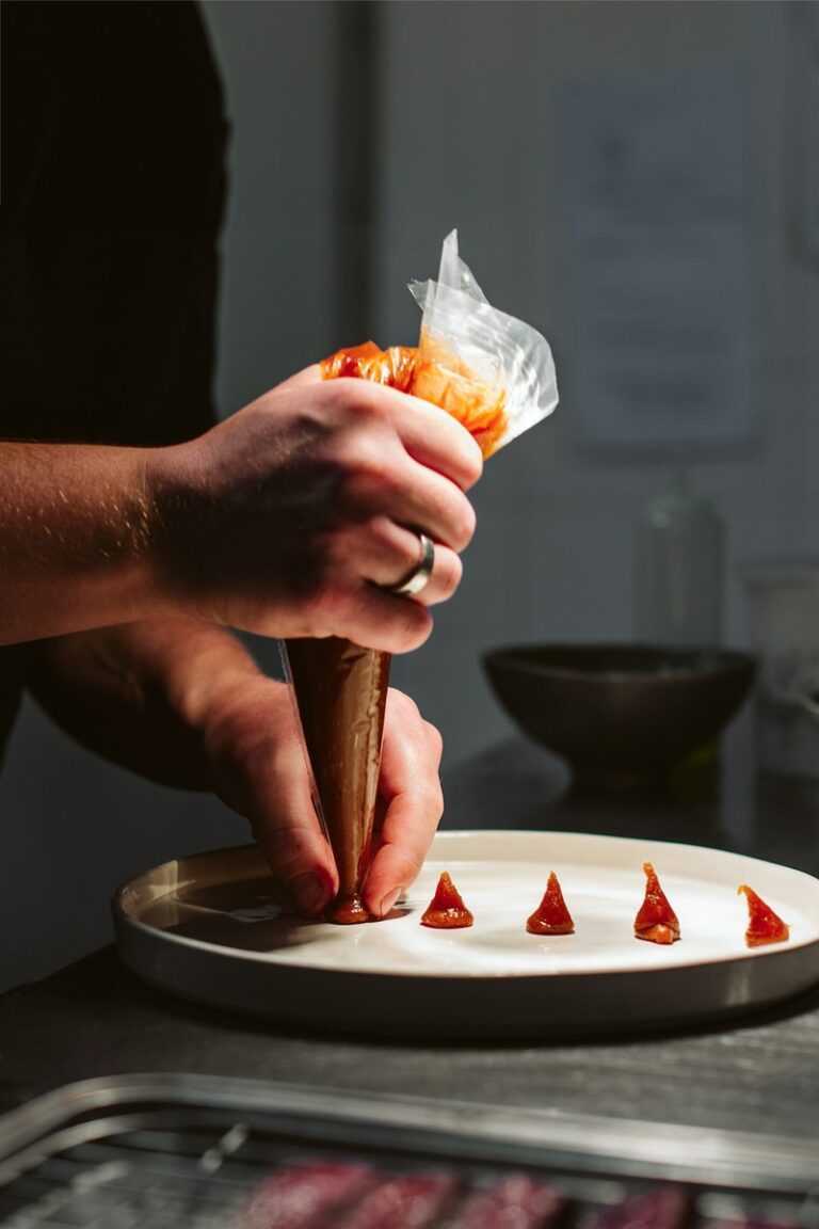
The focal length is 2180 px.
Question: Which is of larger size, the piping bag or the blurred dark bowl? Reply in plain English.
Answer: Going with the piping bag.

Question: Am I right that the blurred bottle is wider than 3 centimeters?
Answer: Yes.

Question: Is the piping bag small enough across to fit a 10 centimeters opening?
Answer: Yes.

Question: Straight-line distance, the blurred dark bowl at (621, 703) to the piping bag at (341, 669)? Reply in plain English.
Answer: About 42 centimeters, straight-line.

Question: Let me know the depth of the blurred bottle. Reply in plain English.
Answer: I'd estimate 157 centimeters.

